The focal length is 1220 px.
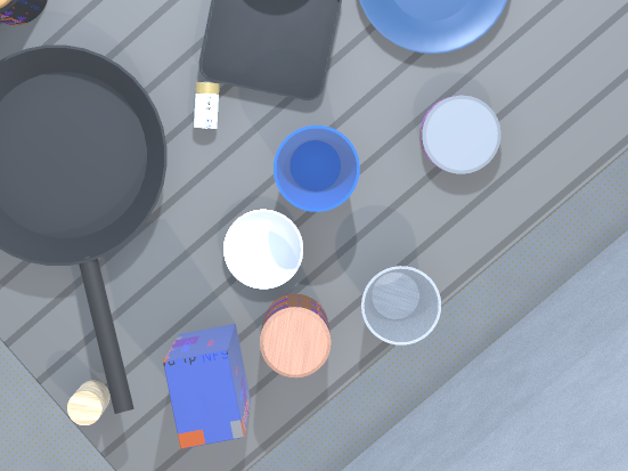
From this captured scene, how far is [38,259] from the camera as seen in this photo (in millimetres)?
1327

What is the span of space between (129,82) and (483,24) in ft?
1.279

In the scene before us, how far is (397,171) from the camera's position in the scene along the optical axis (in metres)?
1.365

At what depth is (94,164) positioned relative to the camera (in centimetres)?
135.7

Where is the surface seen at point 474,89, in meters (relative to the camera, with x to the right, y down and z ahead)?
(0.177, -0.161, 1.359)

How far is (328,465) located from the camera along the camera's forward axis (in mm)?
2110

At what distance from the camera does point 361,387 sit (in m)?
2.099

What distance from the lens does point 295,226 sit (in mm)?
1350

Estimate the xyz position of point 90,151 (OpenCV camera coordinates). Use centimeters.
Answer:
(-24.9, -9.4, 135.5)

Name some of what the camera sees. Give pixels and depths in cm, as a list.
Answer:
- can [459,135]: 132.8 cm
- box [208,387]: 121.6 cm
- pan [60,169]: 135.7 cm

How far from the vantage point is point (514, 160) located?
1.366 m

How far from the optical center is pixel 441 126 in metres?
1.327

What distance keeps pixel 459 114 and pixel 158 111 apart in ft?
1.087
